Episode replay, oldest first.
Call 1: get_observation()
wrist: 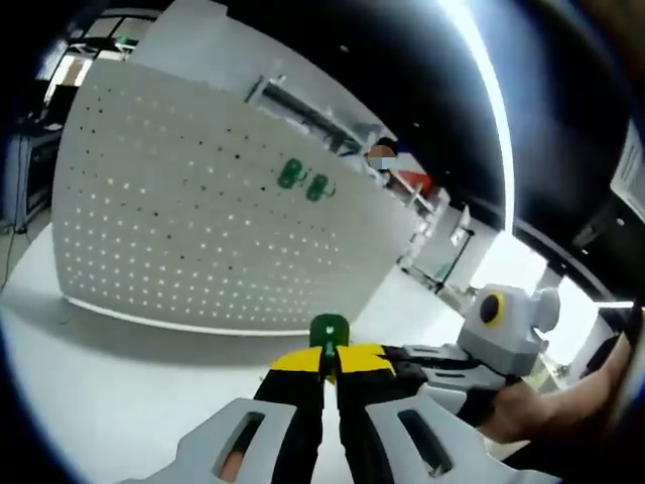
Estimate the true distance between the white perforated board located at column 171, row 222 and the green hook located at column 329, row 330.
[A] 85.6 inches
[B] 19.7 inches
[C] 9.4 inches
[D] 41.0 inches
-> C
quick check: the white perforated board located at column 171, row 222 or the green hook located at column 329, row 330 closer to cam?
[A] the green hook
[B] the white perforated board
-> A
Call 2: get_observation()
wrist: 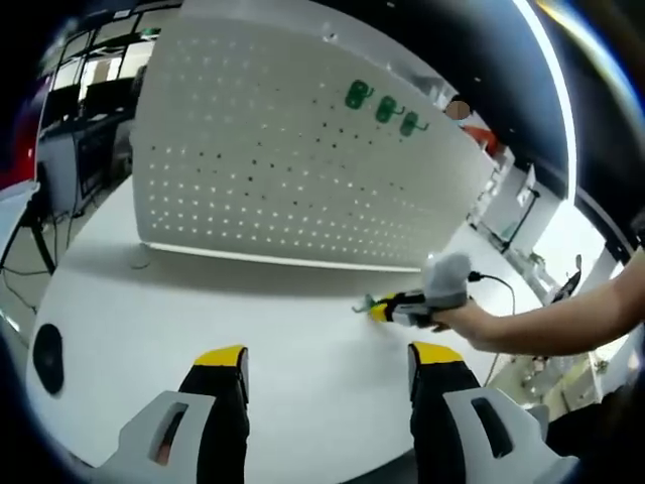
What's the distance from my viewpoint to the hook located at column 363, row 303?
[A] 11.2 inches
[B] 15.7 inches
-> B
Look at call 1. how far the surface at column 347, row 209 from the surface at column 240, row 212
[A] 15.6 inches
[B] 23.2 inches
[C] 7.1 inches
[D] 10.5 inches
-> C
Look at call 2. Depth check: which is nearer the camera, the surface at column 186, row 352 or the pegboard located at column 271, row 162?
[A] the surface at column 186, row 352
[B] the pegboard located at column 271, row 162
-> A
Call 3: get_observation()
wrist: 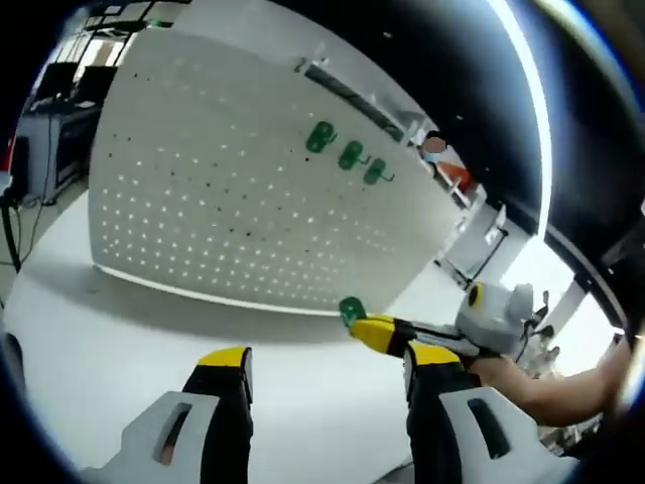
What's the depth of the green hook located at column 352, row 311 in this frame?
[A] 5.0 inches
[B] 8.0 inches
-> B
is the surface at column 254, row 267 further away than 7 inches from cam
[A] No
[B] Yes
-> B
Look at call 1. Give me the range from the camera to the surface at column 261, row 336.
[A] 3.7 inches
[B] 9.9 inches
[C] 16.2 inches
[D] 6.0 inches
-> C
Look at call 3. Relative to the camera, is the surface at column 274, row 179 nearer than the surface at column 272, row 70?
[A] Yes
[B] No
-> B
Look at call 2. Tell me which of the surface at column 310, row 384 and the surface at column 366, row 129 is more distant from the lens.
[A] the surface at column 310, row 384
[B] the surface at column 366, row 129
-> B
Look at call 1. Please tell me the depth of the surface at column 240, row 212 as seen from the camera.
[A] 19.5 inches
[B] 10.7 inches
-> B
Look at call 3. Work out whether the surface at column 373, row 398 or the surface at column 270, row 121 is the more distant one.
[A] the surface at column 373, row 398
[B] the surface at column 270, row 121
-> A
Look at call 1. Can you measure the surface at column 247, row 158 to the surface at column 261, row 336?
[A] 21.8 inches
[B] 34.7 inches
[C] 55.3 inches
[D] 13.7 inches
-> D
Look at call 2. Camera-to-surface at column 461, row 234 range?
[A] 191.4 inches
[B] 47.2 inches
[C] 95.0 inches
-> B
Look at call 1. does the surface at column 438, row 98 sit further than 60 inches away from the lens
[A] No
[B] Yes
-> B
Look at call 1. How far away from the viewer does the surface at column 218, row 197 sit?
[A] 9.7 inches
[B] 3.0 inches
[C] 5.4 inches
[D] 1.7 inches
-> A
